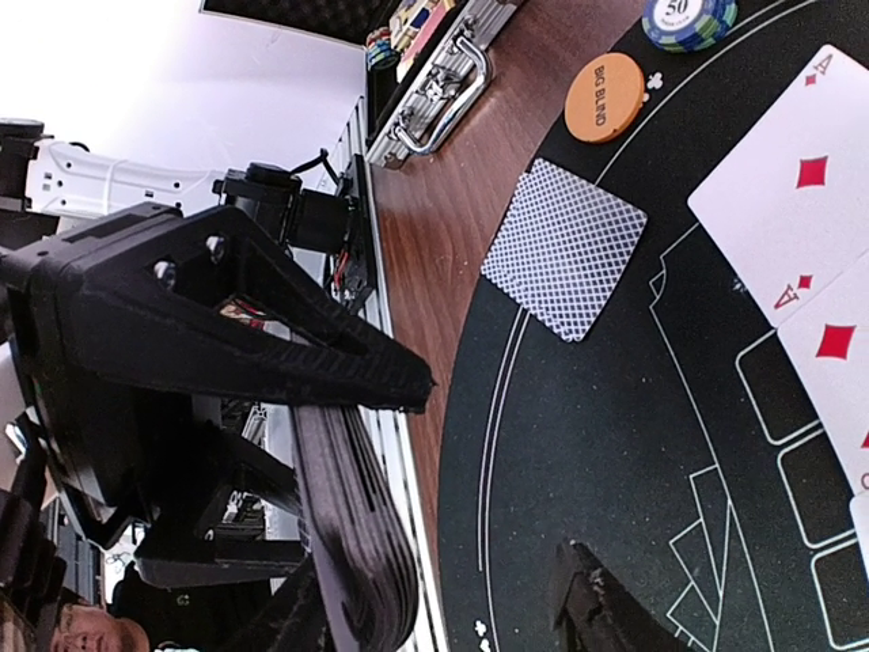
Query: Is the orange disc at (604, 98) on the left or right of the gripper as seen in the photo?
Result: Right.
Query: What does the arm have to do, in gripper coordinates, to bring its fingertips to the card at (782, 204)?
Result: 110 millimeters right, 75 millimeters up, 63 millimeters forward.
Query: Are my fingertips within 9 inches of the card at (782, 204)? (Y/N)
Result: Y.
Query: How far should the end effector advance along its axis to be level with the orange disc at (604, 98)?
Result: About 154 millimeters.
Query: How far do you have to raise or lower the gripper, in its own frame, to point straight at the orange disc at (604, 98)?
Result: 107 millimeters up.
